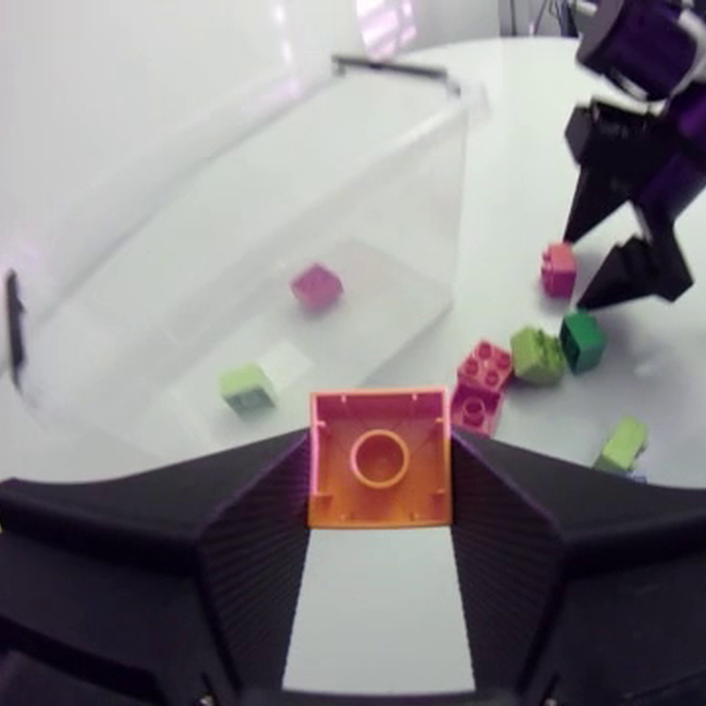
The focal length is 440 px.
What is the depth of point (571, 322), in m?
0.285
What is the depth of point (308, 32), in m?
0.650
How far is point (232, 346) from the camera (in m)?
0.192
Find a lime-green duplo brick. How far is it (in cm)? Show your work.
Pixel: (536, 346)
Opposite edges: (537, 328), (537, 383)
Apparent size = 383 - 328 = 55 px
Physical size ~ 3.6 cm
Depth = focal length * physical size / apparent size = 440 * 3.6 / 55 = 28.8 cm
